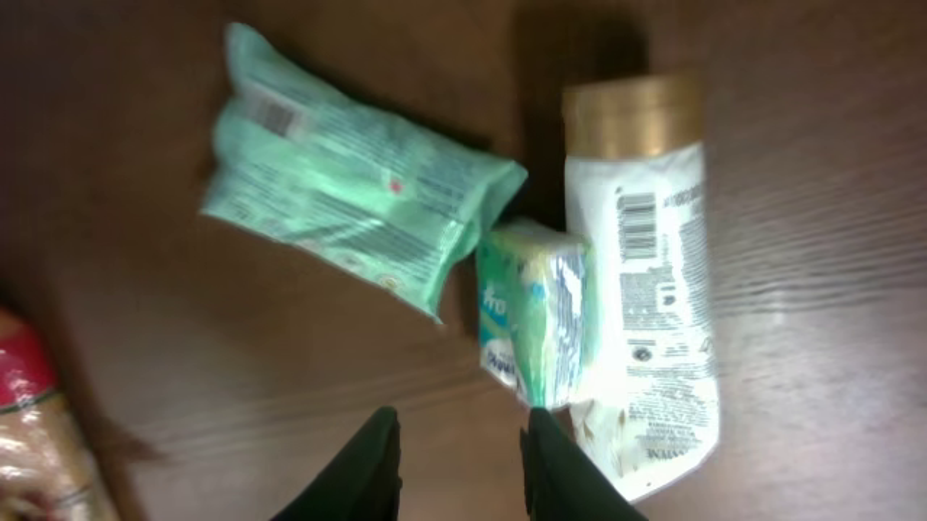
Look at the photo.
Q1. Tell me the distance from the viewpoint to the teal packet located at column 532, row 259. Don't use digits.
A1. Eighteen centimetres

Q2. L/R offset to the green packet located at column 342, row 181 from the tips? Don't use digits.
A2. Left five centimetres

Q3. what's the forward distance to the printed barcode located at column 635, row 203 from the fingertips along the gripper's axis
Don't use digits.
A3. Nine centimetres

Q4. How far to the side of the end effector does the teal packet located at column 532, row 259 lie? Don't use digits.
A4. Right three centimetres

Q5. Estimate the sideways and vertical offset of the printed barcode located at column 635, row 203 from the gripper's line of sight. Don't use digits.
A5. Right six centimetres, up two centimetres

Q6. Give the along-axis distance from the fingertip plane to the green packet located at column 342, row 181. Don't use digits.
A6. Twelve centimetres

